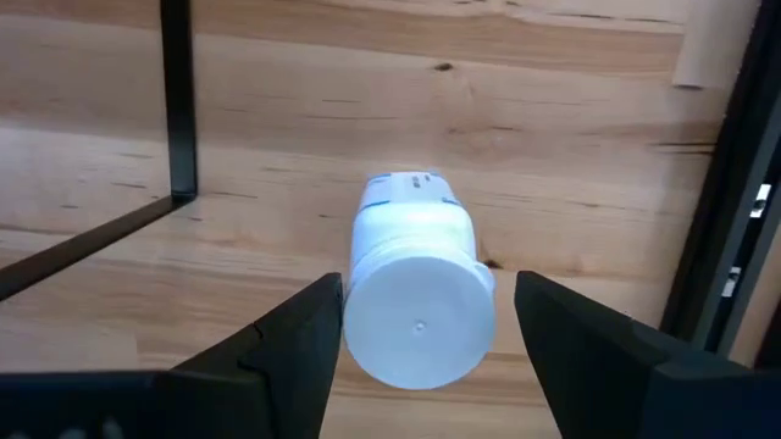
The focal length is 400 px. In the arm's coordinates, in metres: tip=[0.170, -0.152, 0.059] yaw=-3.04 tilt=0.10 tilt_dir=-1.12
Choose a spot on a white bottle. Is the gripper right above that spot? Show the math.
White bottle: pixel (419, 309)
Where the gripper would land: (436, 287)
Gap right in the picture ≈ -0.005 m
Gap up in the picture ≈ 0.001 m
Picture right, in the arm's axes = (cos(yaw), sin(yaw)) = (cos(-3.04), sin(-3.04)) = (-0.995, -0.101)
Picture up, in the arm's axes = (-sin(yaw), cos(yaw)) = (0.101, -0.995)
Move = gap right × picture right + gap up × picture up = -0.005 × (-0.995, -0.101) + 0.001 × (0.101, -0.995) = (0.005, 0.000) m
Goal = tip + move = (0.170, -0.152) + (0.005, 0.000) = (0.175, -0.152) m
Length of the move = √(0.005² + 0.000²) = 0.005 m
Lined up (within 0.02 m)? 0.005 < 0.02, so yes
